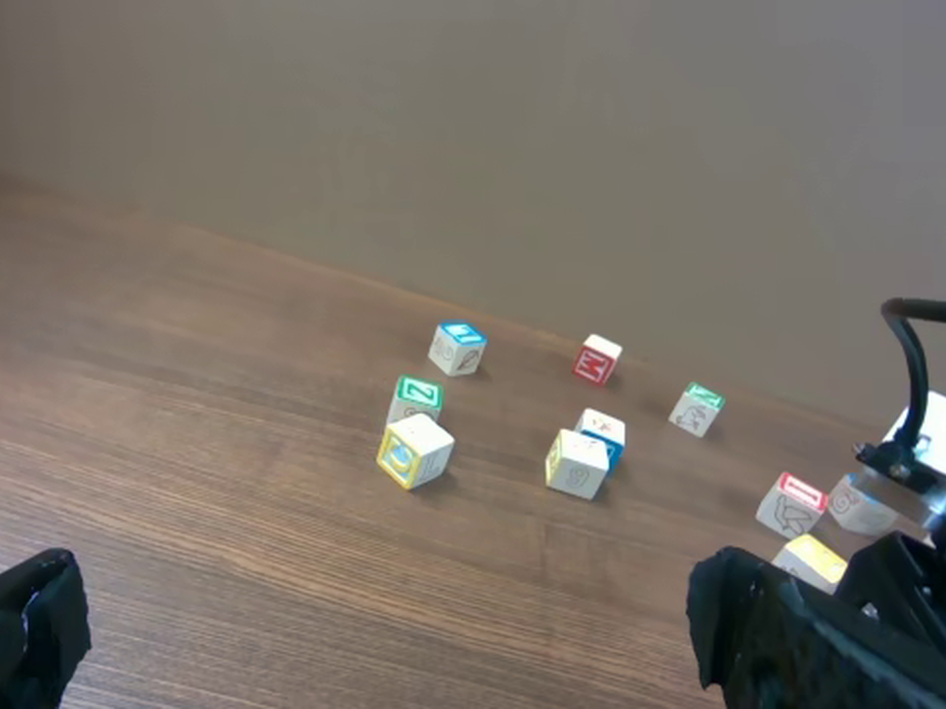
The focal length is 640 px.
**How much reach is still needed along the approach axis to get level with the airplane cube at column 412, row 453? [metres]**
The approach-axis offset between the TCP and the airplane cube at column 412, row 453 is 0.235 m.

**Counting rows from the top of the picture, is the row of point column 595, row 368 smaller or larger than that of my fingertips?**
The row number is smaller for point column 595, row 368.

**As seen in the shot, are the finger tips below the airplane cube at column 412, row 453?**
Yes.

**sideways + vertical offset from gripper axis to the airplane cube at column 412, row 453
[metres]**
Aligning the claw with the airplane cube at column 412, row 453 in the gripper frame takes 0.008 m right and 0.140 m down.

